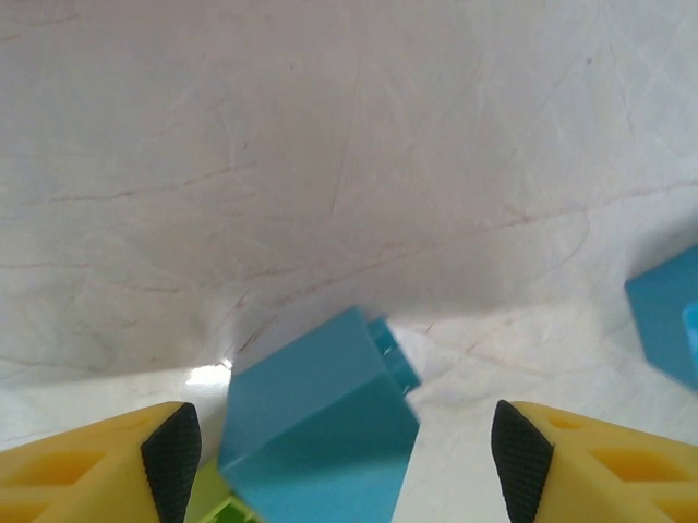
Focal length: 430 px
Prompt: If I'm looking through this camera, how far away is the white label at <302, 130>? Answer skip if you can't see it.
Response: skip

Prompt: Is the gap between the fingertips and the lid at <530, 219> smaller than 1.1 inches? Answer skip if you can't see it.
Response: skip

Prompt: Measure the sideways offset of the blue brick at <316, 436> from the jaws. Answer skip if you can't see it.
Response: Left 0.2 inches

